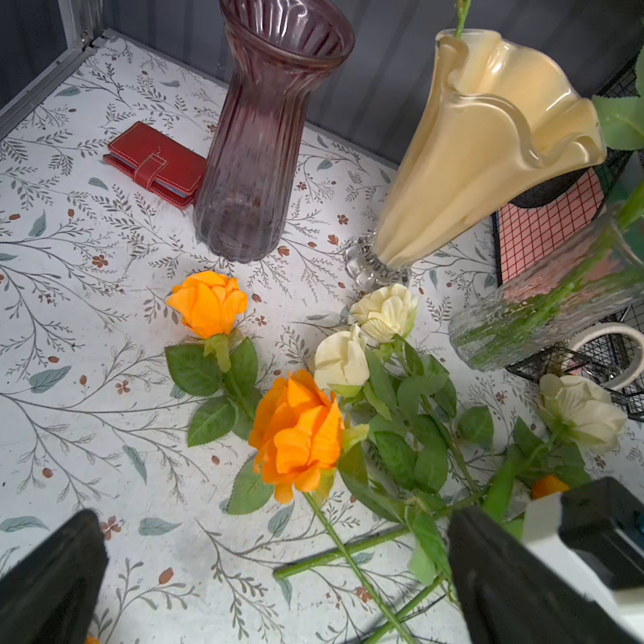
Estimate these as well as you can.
Tell me the horizontal and vertical moves to align the end effector with the red wallet at pixel (146, 155). Answer in cm. Number only. Positive means right and down.
[-14.2, -6.1]

Tell me the horizontal and vertical moves to align the end effector with the cream-yellow vase at pixel (507, 128). Answer in cm. Number only. Count right and down as positive.
[16.2, -8.7]

Does the end effector need a leftward or rightward shift to align with the orange rose at pixel (297, 430)?
right

What's the forward offset of the cream-yellow vase at pixel (507, 128) from the fingertips along the tool axis (cm)? Number only.
21.5

